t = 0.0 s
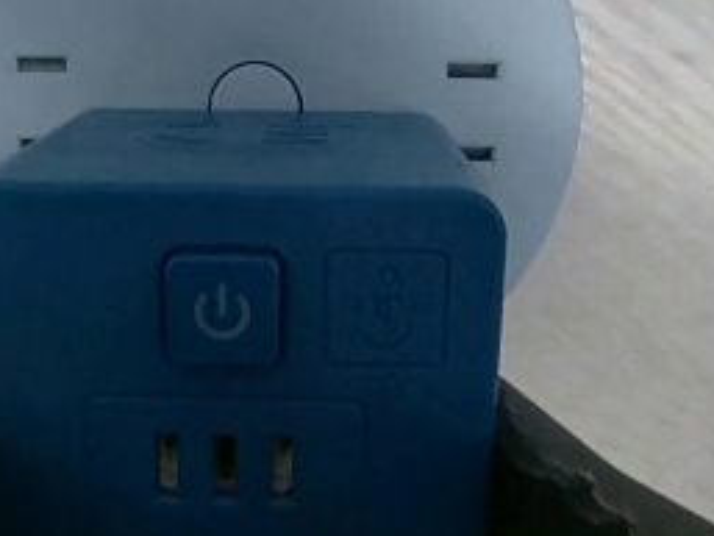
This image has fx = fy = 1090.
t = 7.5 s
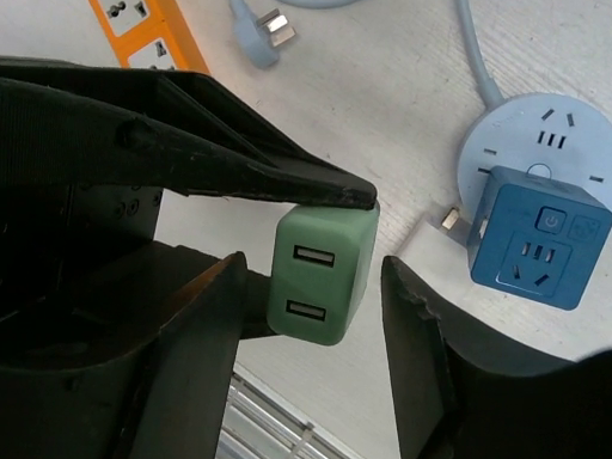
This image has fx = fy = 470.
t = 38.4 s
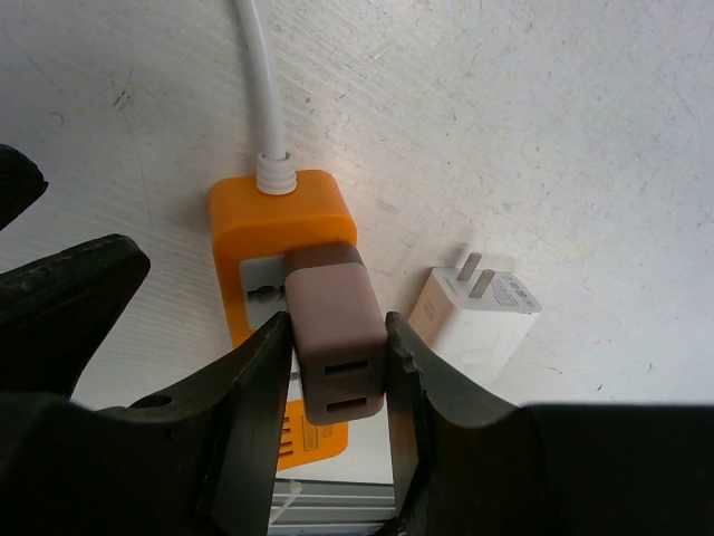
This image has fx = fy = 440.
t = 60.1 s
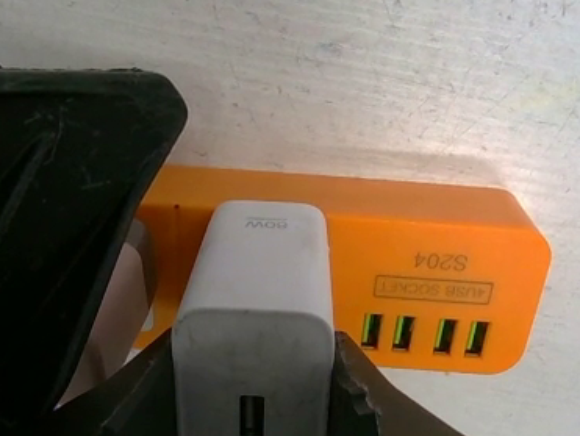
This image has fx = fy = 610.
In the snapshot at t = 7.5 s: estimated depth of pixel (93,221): 155 mm.
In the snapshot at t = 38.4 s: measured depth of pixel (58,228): 151 mm.
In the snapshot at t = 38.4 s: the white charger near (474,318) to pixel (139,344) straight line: 151 mm.
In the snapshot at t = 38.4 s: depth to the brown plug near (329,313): 125 mm.
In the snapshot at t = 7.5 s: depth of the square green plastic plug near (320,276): 141 mm.
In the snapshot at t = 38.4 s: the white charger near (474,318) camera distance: 198 mm.
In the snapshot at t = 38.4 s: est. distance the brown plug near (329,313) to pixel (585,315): 220 mm.
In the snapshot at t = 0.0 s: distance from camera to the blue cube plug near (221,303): 111 mm.
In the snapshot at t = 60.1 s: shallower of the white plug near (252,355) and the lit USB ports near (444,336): The white plug.
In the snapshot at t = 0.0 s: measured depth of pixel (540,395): 209 mm.
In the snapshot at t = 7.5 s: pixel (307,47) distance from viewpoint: 336 mm.
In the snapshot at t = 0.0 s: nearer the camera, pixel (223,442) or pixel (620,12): Pixel (223,442).
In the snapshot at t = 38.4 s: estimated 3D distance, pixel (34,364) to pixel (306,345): 60 mm.
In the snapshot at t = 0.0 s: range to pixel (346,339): 113 mm.
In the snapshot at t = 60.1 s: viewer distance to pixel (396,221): 164 mm.
